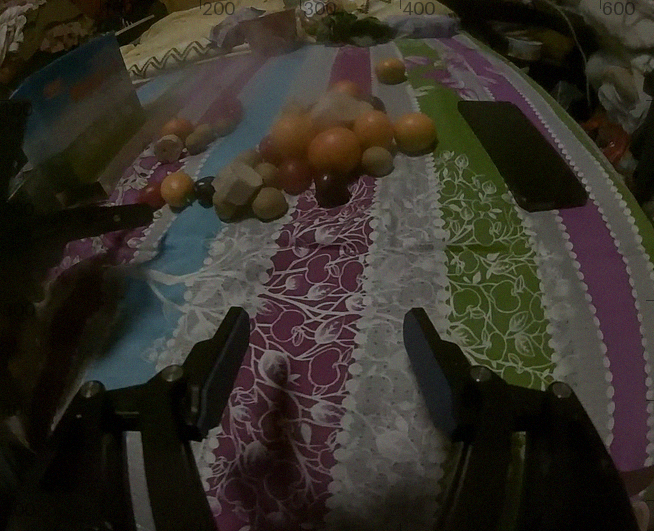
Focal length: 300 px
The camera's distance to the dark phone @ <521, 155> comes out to 21.0 centimetres.
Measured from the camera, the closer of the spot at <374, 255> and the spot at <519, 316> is the spot at <519, 316>.
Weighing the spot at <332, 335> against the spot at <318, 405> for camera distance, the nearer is the spot at <318, 405>.
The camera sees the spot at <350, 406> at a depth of 13.3 centimetres.
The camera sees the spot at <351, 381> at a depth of 14.1 centimetres.
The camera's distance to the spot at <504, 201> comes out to 19.1 centimetres.
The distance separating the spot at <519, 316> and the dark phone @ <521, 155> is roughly 15.5 centimetres.
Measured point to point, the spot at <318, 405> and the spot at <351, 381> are 2.0 centimetres apart.
